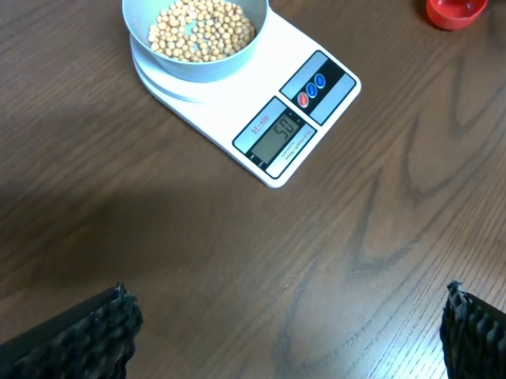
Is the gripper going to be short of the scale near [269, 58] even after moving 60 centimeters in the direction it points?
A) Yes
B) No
B
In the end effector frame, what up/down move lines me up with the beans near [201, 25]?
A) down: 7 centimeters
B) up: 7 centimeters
B
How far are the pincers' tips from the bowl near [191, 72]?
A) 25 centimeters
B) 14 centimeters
A
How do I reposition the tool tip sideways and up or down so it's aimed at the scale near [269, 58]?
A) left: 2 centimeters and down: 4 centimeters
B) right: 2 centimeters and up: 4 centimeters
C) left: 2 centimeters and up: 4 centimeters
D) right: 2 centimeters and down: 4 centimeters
C
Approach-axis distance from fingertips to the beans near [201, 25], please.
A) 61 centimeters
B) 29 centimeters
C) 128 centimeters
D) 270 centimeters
B
